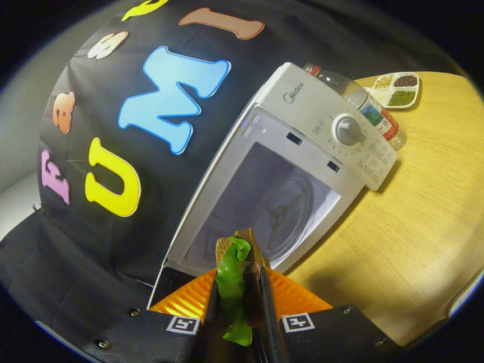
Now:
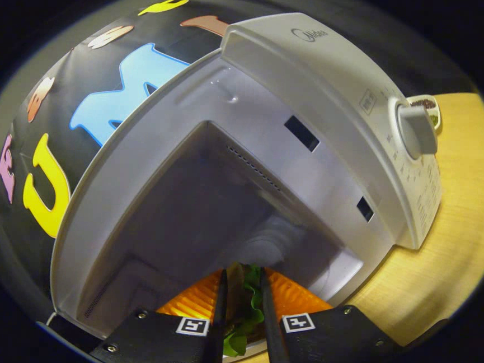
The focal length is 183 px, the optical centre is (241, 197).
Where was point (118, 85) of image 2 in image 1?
[152, 87]
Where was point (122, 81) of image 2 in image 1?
[154, 83]
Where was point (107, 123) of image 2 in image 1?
[156, 118]
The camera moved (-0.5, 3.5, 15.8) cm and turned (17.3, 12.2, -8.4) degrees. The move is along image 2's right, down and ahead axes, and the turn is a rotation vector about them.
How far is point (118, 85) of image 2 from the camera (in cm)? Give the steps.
Match in image 1: (152, 87)
Lens distortion: too large to triangulate
Depth: about 30.0 cm
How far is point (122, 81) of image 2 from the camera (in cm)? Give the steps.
Match in image 1: (154, 83)
Lens distortion: too large to triangulate
Depth: about 29.9 cm
